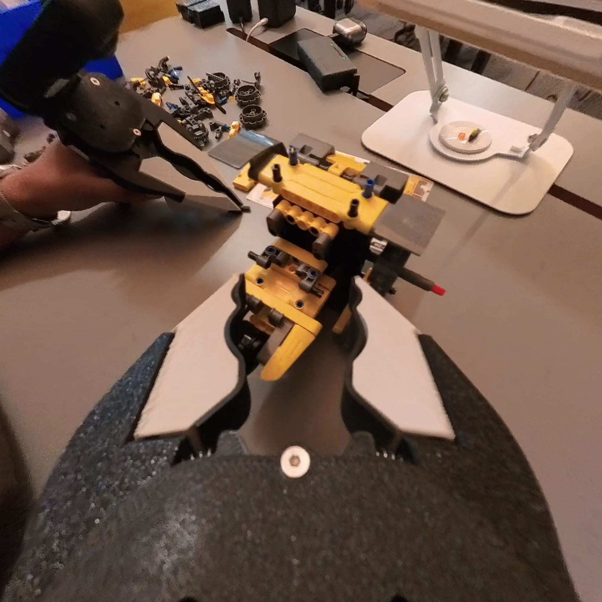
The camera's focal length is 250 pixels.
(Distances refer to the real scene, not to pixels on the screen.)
1. how far point (285, 219) from point (251, 488)
13.7 cm
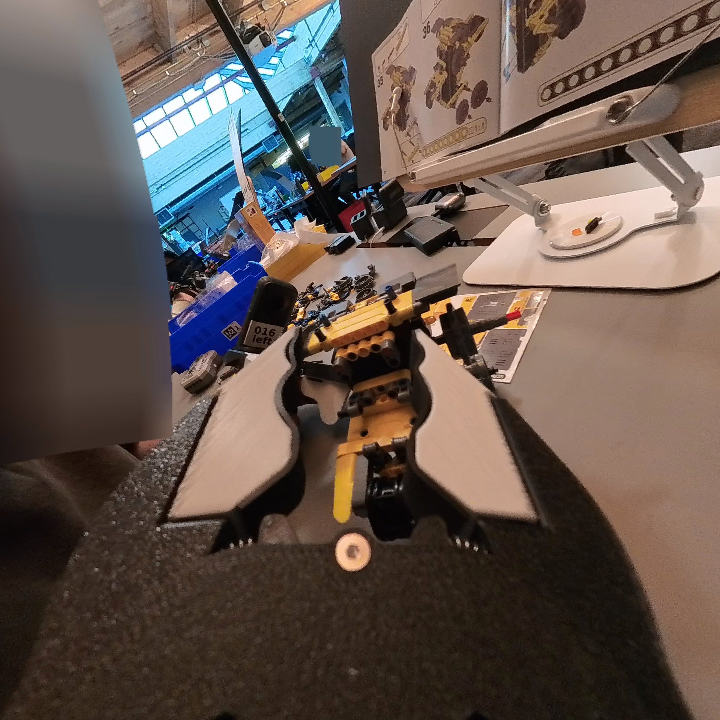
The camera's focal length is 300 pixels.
2. how far point (375, 498) from point (705, 456)
17.0 cm
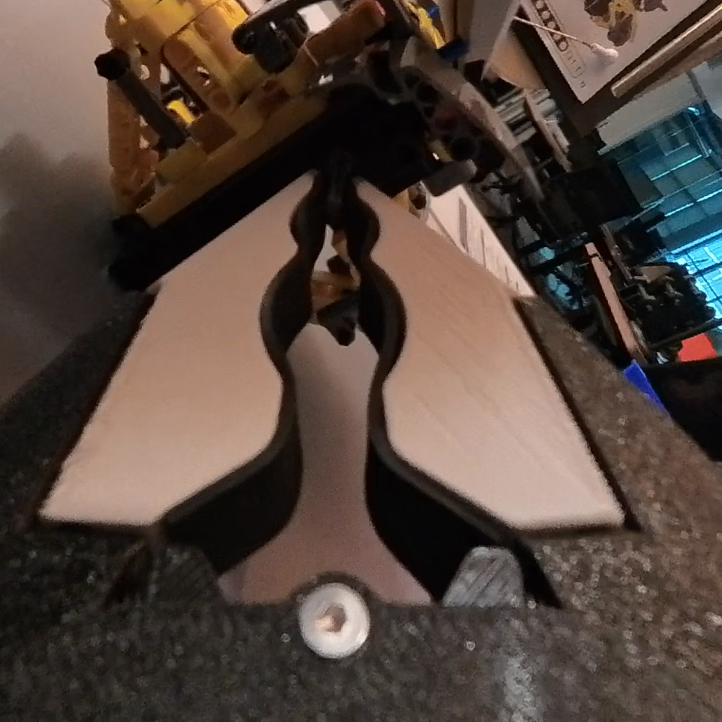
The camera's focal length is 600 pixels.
3. how far point (464, 412) from point (294, 172)
9.3 cm
